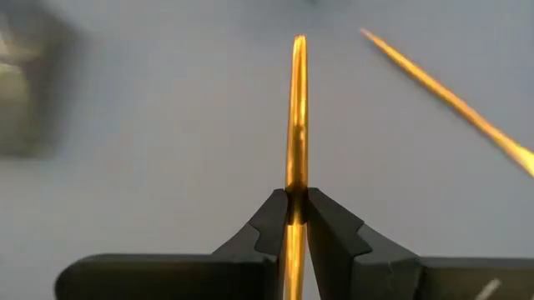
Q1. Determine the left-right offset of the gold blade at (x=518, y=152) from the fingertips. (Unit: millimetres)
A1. My estimate is 194 mm to the right.

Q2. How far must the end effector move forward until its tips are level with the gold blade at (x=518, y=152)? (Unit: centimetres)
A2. 11.0 cm forward.

